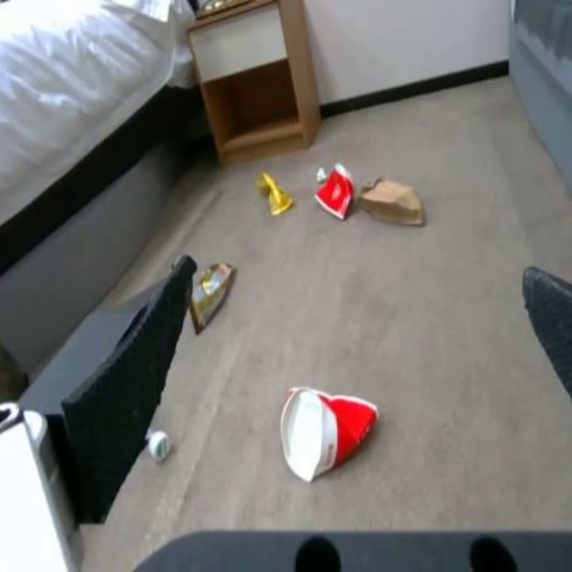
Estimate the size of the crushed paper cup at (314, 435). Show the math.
Actual span ≈ 11.6 cm
Endpoints: (281, 429), (358, 444)
Span in pixels = √((358 − 281)² + (444 − 429)²) = 78 px
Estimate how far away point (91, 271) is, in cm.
104.7
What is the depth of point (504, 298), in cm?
71.0
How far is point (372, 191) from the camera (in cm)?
102.7
